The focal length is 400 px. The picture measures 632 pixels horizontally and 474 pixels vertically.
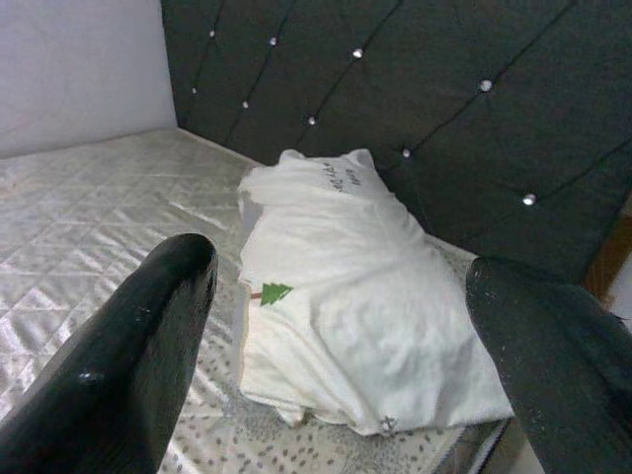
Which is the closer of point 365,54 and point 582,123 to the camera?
point 582,123

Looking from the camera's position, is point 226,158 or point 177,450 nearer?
point 177,450

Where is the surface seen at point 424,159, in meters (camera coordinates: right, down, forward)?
(0.219, -0.156, 0.836)

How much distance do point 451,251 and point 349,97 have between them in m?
0.411

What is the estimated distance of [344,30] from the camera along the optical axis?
0.862 m

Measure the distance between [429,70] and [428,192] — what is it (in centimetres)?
24.1

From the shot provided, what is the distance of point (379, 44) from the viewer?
0.819 metres

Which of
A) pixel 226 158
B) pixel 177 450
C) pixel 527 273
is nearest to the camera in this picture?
pixel 527 273

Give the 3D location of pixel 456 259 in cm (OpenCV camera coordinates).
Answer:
(28.2, 5.1, 81.9)

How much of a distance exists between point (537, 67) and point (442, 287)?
40.8 centimetres

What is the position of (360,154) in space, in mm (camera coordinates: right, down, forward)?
(93, -176, 885)

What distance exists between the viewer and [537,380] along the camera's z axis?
7.4cm

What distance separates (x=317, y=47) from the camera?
924mm

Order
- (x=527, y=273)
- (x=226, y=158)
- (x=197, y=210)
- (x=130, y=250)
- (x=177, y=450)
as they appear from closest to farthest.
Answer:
1. (x=527, y=273)
2. (x=177, y=450)
3. (x=130, y=250)
4. (x=197, y=210)
5. (x=226, y=158)

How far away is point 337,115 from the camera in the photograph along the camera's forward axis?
948 mm

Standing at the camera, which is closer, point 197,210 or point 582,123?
point 582,123

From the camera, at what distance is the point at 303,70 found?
38.29 inches

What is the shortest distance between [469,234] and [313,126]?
46.1 centimetres

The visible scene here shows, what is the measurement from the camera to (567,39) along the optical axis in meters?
0.612

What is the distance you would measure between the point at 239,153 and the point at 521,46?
2.729ft

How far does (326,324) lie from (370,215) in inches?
8.44

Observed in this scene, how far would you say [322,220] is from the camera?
2.015 feet

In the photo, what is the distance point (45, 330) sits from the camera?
0.588 meters
